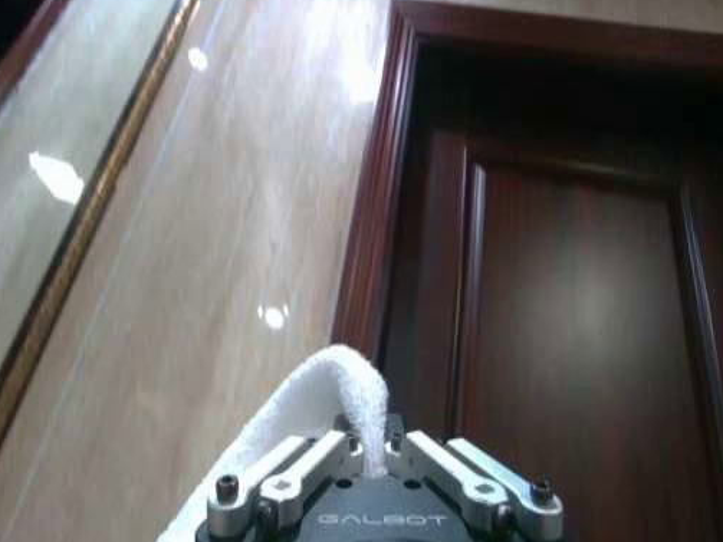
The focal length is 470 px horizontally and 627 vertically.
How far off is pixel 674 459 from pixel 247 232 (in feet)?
2.459

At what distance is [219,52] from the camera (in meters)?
1.026

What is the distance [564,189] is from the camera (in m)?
0.970

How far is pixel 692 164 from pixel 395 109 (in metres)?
0.616

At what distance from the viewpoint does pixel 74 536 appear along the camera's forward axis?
2.013ft

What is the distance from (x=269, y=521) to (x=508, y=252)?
0.846 meters

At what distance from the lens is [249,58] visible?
1020 mm

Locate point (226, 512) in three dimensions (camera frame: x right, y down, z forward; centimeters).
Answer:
(-3.7, 4.9, 12.4)

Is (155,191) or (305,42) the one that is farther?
(305,42)

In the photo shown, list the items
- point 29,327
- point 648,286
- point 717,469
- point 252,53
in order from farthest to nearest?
point 252,53 > point 648,286 > point 717,469 > point 29,327

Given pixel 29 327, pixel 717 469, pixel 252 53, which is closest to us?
pixel 29 327

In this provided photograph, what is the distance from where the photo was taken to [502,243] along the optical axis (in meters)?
0.918

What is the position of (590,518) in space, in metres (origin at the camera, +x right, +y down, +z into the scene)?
(0.342, 0.278, 0.712)

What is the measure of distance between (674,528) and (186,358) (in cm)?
76.2

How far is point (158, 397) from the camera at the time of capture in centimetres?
70.0

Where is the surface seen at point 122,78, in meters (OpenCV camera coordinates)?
(-0.457, -0.276, 0.872)

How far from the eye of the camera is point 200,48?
102.9 centimetres

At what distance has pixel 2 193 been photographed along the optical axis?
2.797ft

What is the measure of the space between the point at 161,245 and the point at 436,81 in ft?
2.063

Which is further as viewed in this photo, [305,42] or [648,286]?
[305,42]

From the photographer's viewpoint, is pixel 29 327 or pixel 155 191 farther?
pixel 155 191

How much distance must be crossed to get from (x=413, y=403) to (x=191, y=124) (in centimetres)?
59.7

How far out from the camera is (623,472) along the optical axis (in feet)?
2.424
